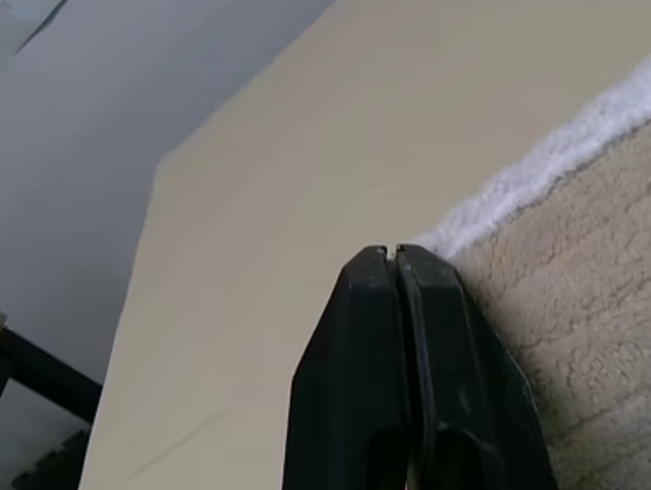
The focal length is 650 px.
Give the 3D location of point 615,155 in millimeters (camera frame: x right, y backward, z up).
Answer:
(57, -126, 18)

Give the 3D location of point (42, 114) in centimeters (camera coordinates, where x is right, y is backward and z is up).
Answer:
(-53.1, -120.1, 24.5)

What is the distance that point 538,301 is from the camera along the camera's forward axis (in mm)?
125

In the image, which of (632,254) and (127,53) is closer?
(632,254)

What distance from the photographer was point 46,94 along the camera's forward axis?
1182 millimetres

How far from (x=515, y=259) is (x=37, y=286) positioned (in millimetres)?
1457

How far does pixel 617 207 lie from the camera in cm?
12.2

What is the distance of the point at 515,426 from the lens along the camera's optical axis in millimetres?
78

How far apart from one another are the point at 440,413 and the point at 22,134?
130.7 centimetres

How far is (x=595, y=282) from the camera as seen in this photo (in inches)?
4.75

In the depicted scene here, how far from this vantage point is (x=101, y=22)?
111.6 cm

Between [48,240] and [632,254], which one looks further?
[48,240]

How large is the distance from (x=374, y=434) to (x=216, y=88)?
1.184 meters

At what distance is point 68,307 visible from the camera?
1.463 metres

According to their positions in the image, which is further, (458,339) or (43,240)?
(43,240)

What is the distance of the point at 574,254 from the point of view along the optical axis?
0.407 ft

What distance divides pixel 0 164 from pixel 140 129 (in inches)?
11.23

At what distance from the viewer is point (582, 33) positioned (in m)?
0.424

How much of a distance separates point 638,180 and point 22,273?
1463 millimetres

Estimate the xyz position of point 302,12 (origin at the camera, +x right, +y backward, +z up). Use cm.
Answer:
(-4.1, -112.8, 41.4)

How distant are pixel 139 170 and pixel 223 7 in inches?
14.58
